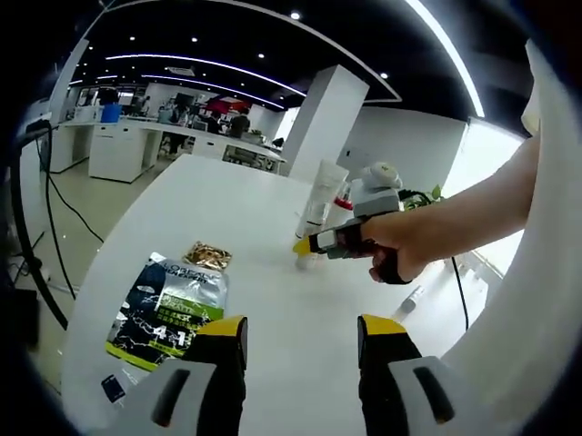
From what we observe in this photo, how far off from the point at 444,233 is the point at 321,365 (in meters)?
0.189

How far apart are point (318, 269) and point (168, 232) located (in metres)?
0.282

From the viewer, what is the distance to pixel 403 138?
2.567 m

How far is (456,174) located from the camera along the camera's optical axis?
73.70 inches

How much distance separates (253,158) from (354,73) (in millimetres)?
2405

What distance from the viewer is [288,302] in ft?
0.825

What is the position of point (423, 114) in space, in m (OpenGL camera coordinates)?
(2.018, 1.881, -2.234)

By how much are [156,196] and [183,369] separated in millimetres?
432

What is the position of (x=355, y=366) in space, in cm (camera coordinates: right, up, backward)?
(6.7, -16.6, -18.3)

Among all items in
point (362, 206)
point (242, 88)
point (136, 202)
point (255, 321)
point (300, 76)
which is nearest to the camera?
point (255, 321)

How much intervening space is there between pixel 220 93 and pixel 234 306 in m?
6.452

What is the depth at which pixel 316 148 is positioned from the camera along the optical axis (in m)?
2.699

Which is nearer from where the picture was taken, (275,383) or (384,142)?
(275,383)

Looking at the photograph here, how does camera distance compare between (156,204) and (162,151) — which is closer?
(156,204)

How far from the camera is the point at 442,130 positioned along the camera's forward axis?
1.984 meters

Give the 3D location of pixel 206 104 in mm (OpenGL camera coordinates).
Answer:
(-2368, 3190, -3710)

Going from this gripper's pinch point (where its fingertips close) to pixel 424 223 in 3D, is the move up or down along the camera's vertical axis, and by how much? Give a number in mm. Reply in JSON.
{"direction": "up", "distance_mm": 56}

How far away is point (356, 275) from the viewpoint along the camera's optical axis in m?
0.391

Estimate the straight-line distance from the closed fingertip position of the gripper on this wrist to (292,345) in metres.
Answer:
0.103

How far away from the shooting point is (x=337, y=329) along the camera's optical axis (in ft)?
0.771

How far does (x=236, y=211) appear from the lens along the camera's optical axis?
1.472 feet

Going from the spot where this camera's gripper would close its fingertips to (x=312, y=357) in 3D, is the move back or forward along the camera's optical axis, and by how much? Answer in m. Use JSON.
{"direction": "forward", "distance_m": 0.057}

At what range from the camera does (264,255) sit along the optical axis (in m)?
0.330

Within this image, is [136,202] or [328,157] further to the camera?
[328,157]

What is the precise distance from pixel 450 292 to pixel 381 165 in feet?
1.984

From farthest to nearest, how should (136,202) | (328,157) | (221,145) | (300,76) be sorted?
(300,76), (328,157), (221,145), (136,202)

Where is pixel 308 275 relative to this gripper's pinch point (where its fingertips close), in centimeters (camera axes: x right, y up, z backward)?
(1.8, -2.9, -20.3)
